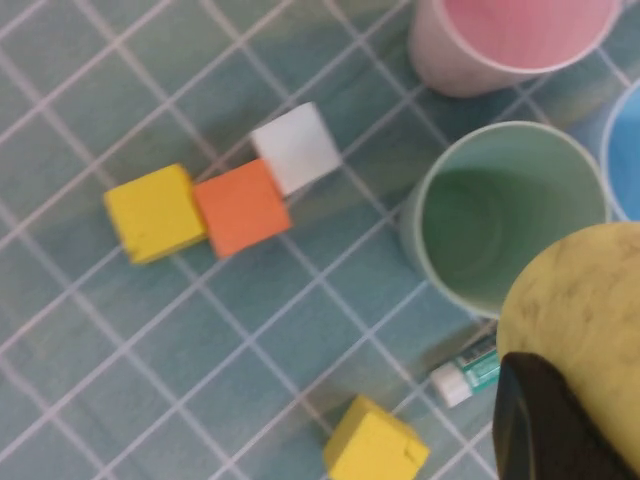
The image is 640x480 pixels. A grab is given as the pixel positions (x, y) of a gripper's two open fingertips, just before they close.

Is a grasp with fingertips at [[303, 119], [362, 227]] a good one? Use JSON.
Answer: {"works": false, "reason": "finger_hits_object"}

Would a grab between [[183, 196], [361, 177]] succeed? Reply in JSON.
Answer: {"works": false, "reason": "finger_hits_object"}

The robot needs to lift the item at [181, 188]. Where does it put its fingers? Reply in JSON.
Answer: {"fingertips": [[216, 161], [267, 265]]}

